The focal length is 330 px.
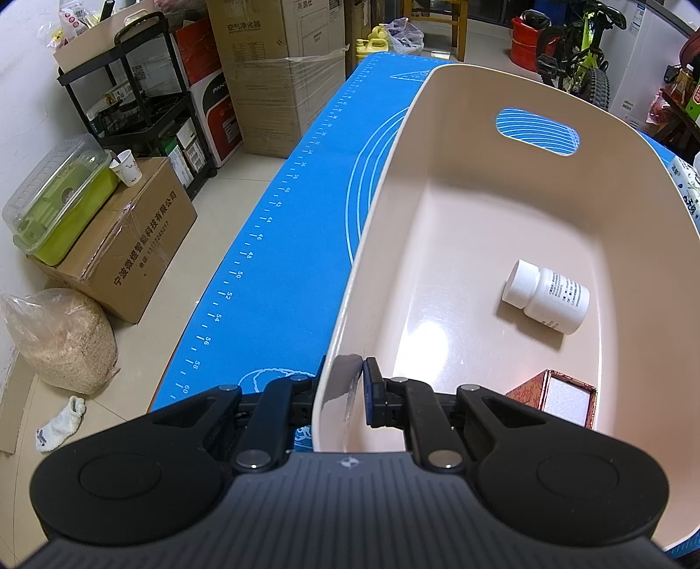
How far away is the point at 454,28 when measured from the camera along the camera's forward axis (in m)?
1.441

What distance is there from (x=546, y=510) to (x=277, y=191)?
302 millimetres

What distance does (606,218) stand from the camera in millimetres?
228

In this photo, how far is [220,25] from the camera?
59.9 cm

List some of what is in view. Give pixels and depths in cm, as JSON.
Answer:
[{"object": "bin", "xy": [481, 210], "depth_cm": 26.8}]

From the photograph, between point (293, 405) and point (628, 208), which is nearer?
point (293, 405)

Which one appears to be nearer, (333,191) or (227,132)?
(333,191)

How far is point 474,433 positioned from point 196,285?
31.52 inches

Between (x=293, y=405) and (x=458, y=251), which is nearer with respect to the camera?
(x=293, y=405)

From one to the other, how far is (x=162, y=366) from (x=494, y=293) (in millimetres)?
709

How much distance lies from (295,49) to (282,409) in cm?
88.7

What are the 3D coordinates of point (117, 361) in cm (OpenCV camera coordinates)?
(-59.5, 18.5, 64.5)

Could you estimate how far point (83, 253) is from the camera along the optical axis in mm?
540

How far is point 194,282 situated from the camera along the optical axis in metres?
0.752

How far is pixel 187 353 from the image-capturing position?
0.688 feet

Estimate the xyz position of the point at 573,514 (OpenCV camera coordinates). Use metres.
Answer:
(0.038, 0.040, 0.037)

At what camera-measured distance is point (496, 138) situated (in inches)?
9.48

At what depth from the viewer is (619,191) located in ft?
0.669
